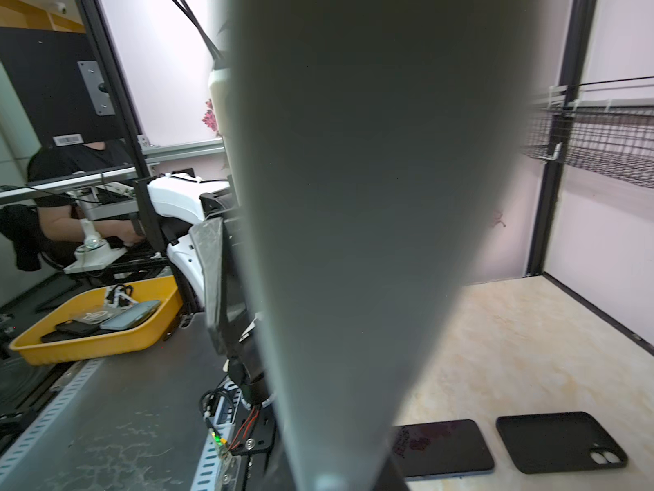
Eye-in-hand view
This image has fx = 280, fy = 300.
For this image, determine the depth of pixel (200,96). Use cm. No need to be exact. The camera is separated from pixel (200,96) by 63cm.
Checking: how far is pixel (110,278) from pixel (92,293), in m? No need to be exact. Straight-line distance, pixel (110,278) to pixel (92,293): 0.31m.
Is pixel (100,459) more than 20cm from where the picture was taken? yep
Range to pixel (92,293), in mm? Pixel (92,293) sits 867mm from the camera.
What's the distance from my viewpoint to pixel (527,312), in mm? Looking through the camera, pixel (527,312) is about 657mm away.
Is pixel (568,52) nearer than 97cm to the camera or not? yep
